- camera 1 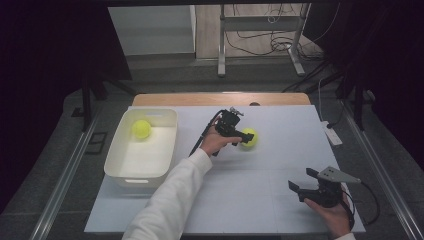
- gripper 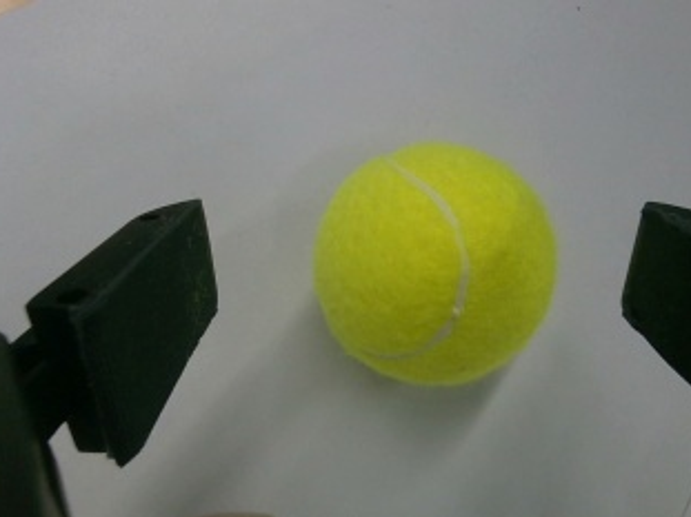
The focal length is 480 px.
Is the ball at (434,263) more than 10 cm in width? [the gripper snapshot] no
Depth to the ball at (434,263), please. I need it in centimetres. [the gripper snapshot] 10.5 cm
